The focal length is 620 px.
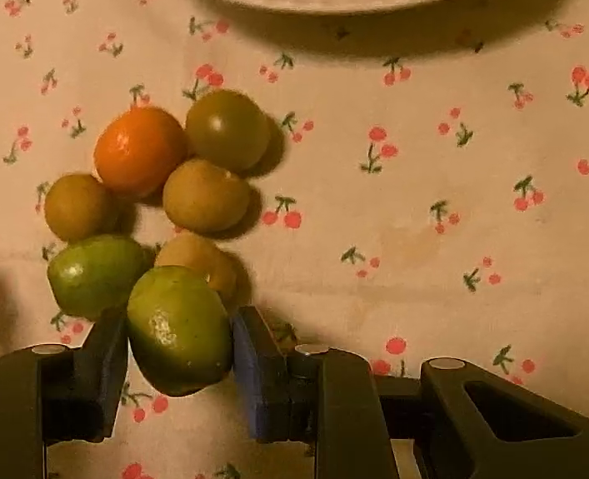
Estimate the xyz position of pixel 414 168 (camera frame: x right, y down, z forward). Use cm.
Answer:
(4.4, -2.5, 22.1)

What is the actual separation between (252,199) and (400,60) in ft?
0.262

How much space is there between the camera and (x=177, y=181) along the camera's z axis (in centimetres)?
21.0

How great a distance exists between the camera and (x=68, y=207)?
0.210 m

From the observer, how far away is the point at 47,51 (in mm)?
270

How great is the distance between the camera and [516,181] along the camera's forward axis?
21.1 cm

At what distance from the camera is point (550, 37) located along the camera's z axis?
9.11 inches

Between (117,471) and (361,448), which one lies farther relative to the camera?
(117,471)

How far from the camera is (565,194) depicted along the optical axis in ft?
0.678

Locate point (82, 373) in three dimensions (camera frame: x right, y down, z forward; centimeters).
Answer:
(-3.6, 2.4, 10.1)

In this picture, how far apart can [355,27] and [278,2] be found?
0.048m

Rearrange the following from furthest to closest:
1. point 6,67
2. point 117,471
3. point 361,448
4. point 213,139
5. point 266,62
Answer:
point 6,67, point 266,62, point 213,139, point 117,471, point 361,448

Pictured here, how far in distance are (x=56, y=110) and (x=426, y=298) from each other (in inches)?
6.87

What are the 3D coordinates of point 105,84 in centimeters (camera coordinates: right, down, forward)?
(-8.1, -6.7, 25.3)

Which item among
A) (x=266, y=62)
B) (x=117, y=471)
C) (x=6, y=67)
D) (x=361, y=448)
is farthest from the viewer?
(x=6, y=67)

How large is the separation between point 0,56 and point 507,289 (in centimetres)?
25.6

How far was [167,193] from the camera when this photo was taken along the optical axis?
0.213 m

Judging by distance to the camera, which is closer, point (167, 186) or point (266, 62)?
point (167, 186)

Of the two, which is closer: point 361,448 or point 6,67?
point 361,448

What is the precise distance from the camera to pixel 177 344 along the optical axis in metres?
0.132

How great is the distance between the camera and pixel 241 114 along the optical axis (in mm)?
217

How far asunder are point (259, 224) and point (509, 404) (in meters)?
0.147

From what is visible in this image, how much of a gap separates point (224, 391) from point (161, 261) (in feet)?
0.157
